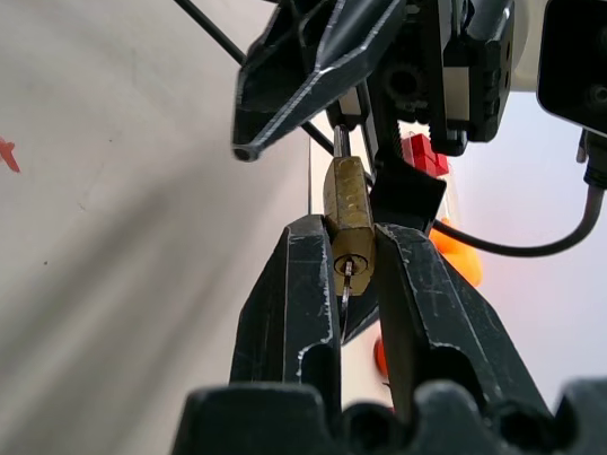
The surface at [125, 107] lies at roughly 9.6 inches from the camera.
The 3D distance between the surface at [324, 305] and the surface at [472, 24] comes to 3.9 inches.
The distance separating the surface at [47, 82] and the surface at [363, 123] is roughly 6.1 inches.
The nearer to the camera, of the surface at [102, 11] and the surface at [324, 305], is the surface at [324, 305].
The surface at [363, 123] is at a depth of 6.5 inches.
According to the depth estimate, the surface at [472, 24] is 4.8 inches from the camera.
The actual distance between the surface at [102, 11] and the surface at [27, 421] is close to 8.1 inches.
